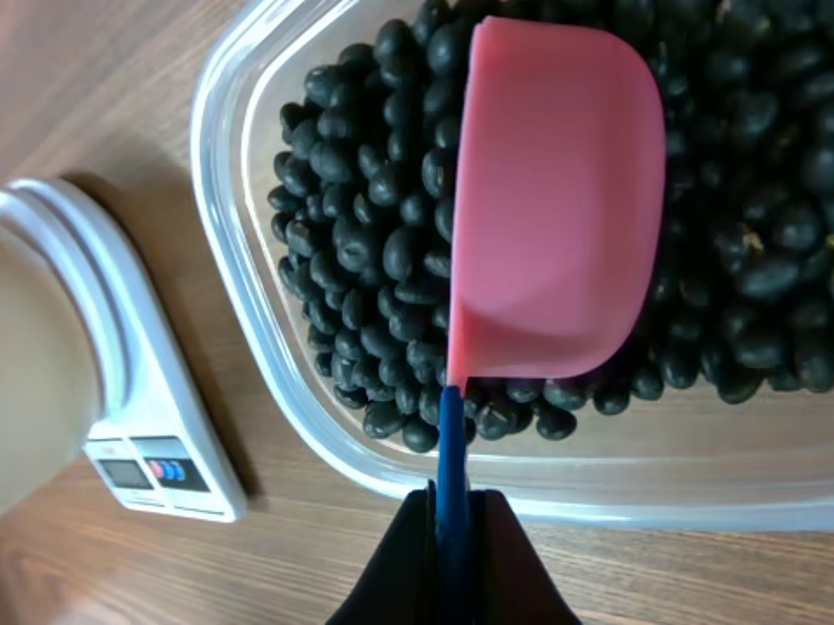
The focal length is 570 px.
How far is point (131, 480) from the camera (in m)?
0.37
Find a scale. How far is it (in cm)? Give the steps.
Location: (153, 450)
Edges: (29, 180), (188, 515)
Size in pixels = √((188 − 29)² + (515 − 180)²) = 371 px
Actual size ≈ 21.2 cm
Distance from the camera = focal length × actual size ÷ size in pixels = 570 × 21.2 ÷ 371 = 32.6 cm
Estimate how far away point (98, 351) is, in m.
0.29
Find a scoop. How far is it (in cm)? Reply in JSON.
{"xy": [562, 138], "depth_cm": 9.5}
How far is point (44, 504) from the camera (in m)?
0.57
